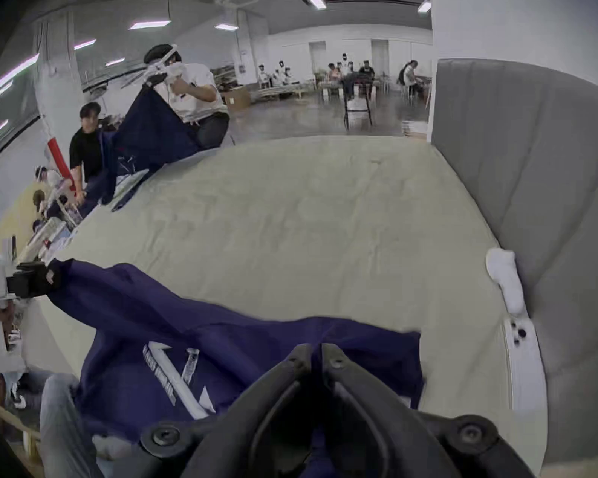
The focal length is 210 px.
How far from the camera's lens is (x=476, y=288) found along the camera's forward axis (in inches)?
10.73

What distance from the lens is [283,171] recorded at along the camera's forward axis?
0.68 meters

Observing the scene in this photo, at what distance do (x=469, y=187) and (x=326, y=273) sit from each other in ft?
1.59

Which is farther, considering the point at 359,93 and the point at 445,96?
the point at 359,93

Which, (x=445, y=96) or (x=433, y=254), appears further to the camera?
(x=445, y=96)

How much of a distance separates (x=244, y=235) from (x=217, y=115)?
1274 millimetres

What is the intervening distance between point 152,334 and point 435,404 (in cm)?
38.5

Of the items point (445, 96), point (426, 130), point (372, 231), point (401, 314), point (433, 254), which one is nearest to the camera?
point (401, 314)

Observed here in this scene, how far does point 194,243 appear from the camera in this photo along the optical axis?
0.48 metres

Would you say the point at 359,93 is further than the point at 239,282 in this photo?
Yes

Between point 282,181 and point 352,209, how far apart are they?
9.85 inches

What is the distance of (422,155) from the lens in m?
0.67

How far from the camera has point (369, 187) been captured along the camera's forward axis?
0.54m

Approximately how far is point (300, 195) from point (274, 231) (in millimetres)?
143

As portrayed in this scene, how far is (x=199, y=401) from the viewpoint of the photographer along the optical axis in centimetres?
17.0

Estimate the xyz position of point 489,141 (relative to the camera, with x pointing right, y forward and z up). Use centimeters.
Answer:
(43.3, 33.1, 24.0)

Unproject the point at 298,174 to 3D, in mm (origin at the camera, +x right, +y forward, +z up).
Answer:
(-3, 645, 200)

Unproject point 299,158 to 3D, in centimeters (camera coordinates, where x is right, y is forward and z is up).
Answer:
(-0.2, 74.1, 29.0)

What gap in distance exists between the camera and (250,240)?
452mm

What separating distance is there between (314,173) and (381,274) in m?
0.41

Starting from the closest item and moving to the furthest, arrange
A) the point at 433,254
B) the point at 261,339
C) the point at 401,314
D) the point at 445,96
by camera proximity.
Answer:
the point at 261,339 < the point at 401,314 < the point at 433,254 < the point at 445,96

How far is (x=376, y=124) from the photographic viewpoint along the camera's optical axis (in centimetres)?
282.2

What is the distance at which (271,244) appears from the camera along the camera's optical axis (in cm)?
43.1
